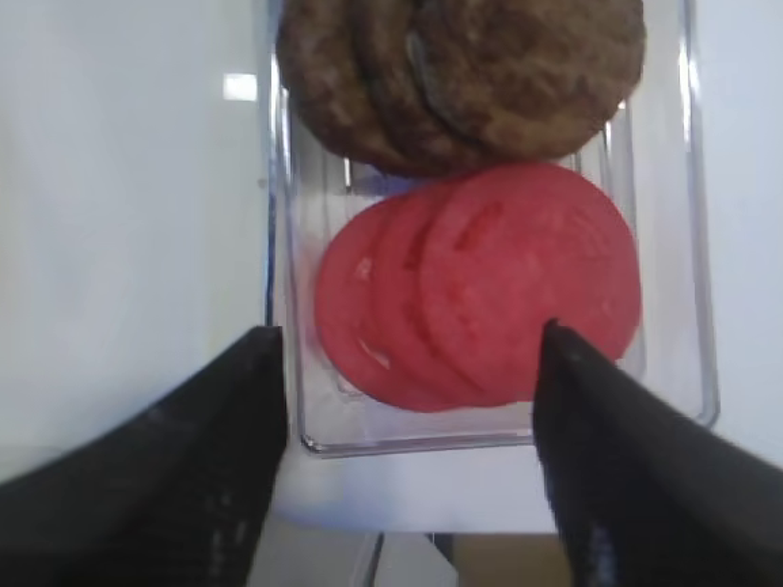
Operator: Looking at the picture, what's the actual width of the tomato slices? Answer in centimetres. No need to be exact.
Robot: 8 centimeters
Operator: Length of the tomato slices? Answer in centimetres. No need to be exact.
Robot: 12 centimeters
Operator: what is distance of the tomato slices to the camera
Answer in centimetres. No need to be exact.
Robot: 23 centimeters
